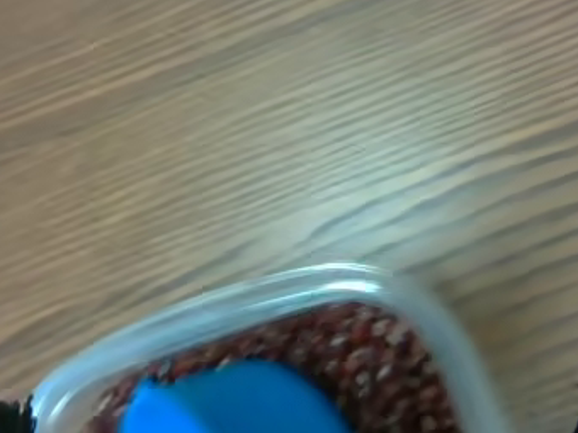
Q1. Depth-wise, how much farther is the spot at pixel (99, 60) than the spot at pixel (560, 391)?
a. 5.9 centimetres b. 19.4 centimetres c. 8.7 centimetres d. 13.0 centimetres
A1. a. 5.9 centimetres

Q2. The spot at pixel (298, 372) — depth?
a. 12.0 centimetres b. 20.3 centimetres
A2. b. 20.3 centimetres

Q3. Give me the range from the camera to the spot at pixel (393, 231).
a. 23.2 centimetres b. 106.0 centimetres c. 49.6 centimetres d. 10.8 centimetres
A3. a. 23.2 centimetres

Q4. Find the distance between the spot at pixel (396, 63) and the spot at pixel (560, 391).
a. 27.5 centimetres b. 15.0 centimetres c. 4.4 centimetres d. 8.1 centimetres
A4. b. 15.0 centimetres

